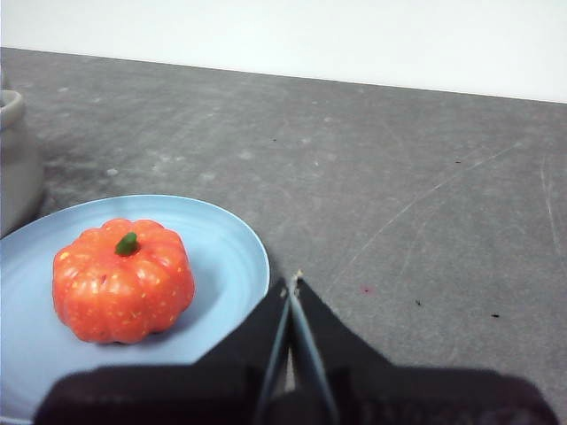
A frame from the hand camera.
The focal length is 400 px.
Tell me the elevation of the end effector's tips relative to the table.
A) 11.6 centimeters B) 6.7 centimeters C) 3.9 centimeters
A
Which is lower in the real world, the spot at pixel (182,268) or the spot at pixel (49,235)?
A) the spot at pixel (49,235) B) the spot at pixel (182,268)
A
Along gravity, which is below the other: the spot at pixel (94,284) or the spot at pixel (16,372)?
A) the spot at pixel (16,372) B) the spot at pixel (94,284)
A
